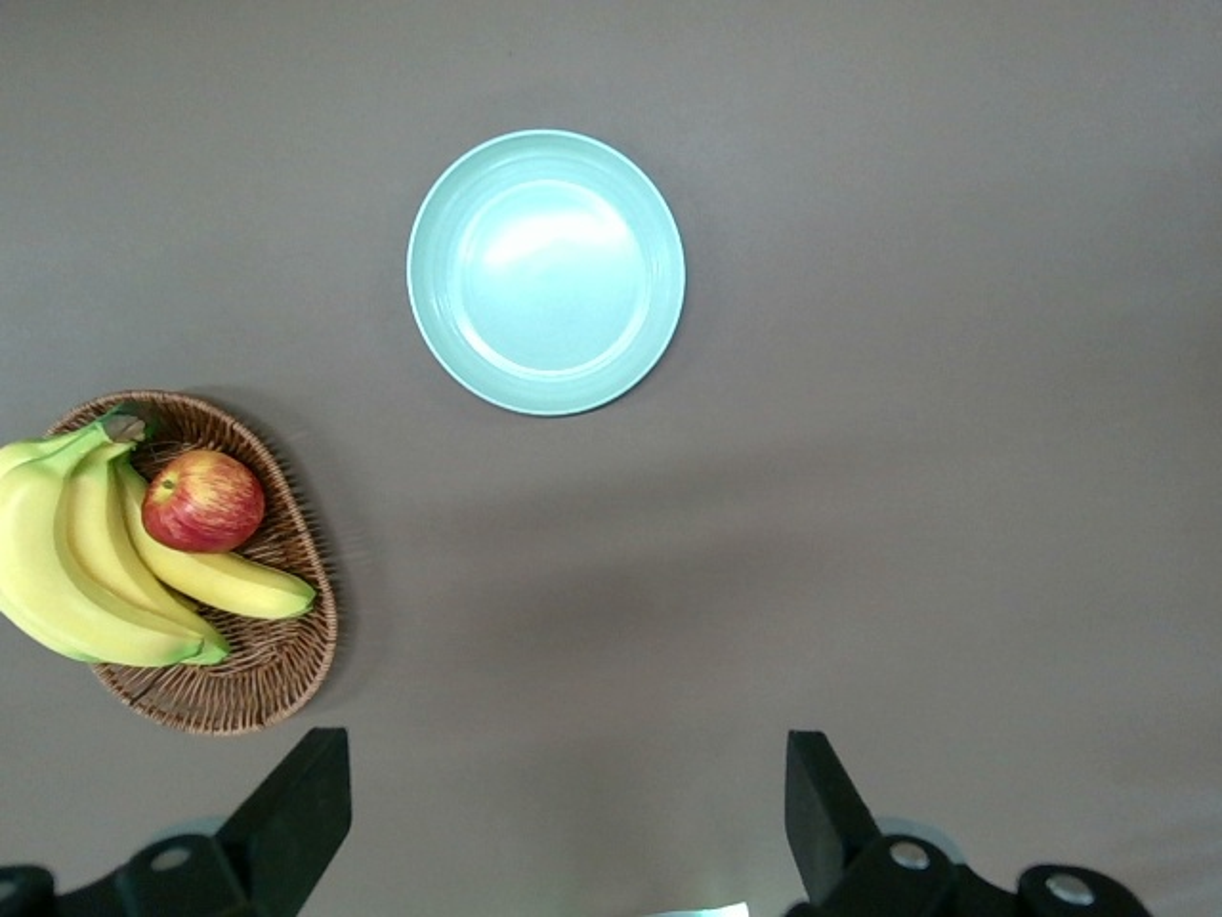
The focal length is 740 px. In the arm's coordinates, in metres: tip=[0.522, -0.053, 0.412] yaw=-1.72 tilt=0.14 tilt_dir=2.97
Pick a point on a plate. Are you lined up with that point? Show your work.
Plate: at (545, 249)
Spot straight below the gripper: (604, 426)
Offset right in the image: about -0.041 m
Offset up in the image: about 0.132 m
Image right, in the arm's axes = (cos(yaw), sin(yaw)) = (cos(-1.72), sin(-1.72)) = (-0.149, -0.989)
Image up, in the arm's axes = (-sin(yaw), cos(yaw)) = (0.989, -0.149)
Move = offset right * image right + offset up * image up = -0.041 * (-0.149, -0.989) + 0.132 * (0.989, -0.149) = (0.137, 0.021) m
Target = tip + move = (0.522, -0.053) + (0.137, 0.021) = (0.659, -0.032) m
Length of the move = sqrt(0.137^2 + 0.021^2) = 0.139 m
Lined up (within 0.02 m)? 0.139 >= 0.02, so no
